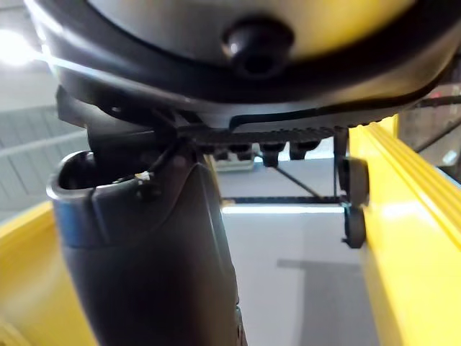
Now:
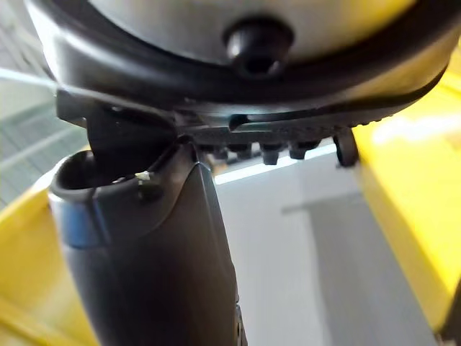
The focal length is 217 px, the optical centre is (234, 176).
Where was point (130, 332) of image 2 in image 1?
on the gripper
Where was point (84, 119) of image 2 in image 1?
on the gripper
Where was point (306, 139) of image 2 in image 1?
on the gripper
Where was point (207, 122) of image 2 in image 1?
on the gripper
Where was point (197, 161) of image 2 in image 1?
on the gripper
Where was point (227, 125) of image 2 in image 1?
on the gripper
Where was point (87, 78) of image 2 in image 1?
on the gripper
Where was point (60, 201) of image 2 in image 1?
on the gripper
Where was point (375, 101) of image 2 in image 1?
on the gripper
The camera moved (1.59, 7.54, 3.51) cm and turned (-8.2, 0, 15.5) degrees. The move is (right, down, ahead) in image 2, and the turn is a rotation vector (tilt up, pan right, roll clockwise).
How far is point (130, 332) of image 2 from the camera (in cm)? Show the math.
Same point in image 1: it moves with the camera, so can't triangulate
Estimated depth ~ 5.7 cm
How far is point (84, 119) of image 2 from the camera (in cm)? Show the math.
Same point in image 1: it moves with the camera, so can't triangulate
Estimated depth ~ 6.5 cm
